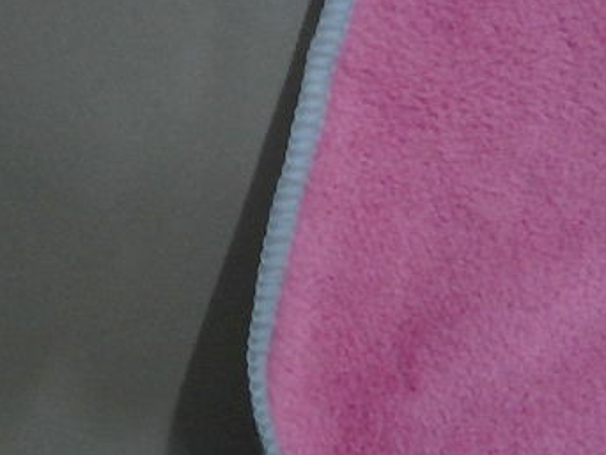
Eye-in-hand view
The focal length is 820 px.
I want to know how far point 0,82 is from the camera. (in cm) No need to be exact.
15

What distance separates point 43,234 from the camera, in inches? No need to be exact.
6

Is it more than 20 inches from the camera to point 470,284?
No.

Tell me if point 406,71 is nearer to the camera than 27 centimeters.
Yes.

